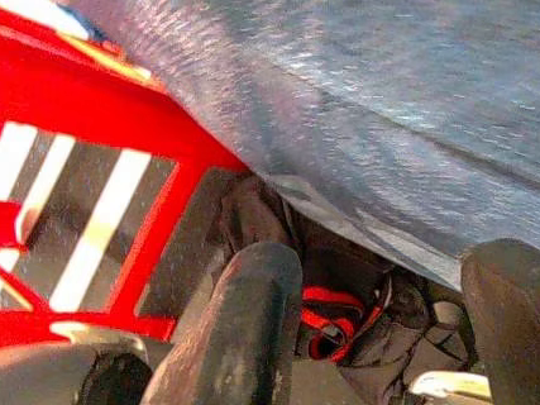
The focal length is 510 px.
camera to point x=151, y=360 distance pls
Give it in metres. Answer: about 0.398 m
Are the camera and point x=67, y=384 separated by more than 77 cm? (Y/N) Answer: N
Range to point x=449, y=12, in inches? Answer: about 3.8 in
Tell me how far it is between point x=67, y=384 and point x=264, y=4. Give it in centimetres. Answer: about 28.3 cm
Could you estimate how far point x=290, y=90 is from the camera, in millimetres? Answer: about 182 mm
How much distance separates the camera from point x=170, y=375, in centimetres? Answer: about 6.5 cm
